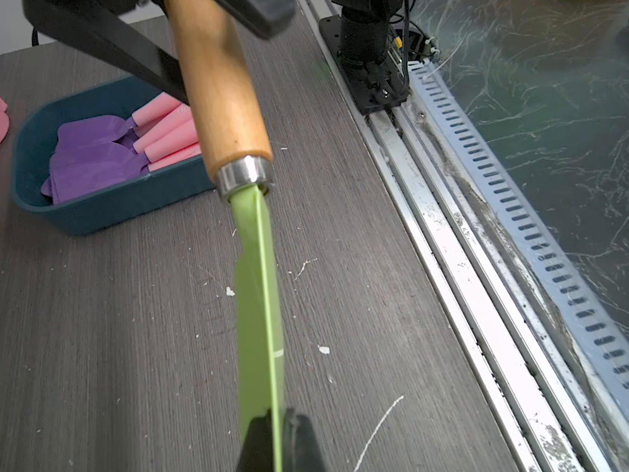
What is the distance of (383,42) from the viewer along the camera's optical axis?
46.8cm

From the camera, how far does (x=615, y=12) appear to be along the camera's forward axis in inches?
21.45

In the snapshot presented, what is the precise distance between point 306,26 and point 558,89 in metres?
0.343

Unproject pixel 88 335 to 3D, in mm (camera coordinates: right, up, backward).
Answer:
(-218, -89, -319)

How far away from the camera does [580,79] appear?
48.0 cm

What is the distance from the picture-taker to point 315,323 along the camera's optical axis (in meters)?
0.330

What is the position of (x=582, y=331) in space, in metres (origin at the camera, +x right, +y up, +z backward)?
(0.222, -0.075, -0.331)

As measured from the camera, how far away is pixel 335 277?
1.155 feet

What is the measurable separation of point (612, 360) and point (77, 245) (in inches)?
20.01

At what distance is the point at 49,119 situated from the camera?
0.393 metres

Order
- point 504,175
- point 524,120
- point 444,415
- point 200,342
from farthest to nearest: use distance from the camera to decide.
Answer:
point 524,120, point 504,175, point 200,342, point 444,415

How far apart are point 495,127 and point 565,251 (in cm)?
15.4

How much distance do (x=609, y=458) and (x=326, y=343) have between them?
21.3 cm

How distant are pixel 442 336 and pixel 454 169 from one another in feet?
0.581

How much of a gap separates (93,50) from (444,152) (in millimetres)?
377

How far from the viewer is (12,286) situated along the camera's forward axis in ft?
1.117

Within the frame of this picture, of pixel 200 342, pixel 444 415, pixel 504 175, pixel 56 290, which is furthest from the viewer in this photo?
pixel 504 175

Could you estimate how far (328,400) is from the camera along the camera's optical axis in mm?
299

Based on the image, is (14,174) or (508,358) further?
(14,174)

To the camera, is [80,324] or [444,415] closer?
[444,415]

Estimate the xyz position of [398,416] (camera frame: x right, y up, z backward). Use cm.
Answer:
(6.5, -13.4, -29.6)

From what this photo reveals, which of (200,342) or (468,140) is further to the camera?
(468,140)

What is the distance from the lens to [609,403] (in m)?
0.304
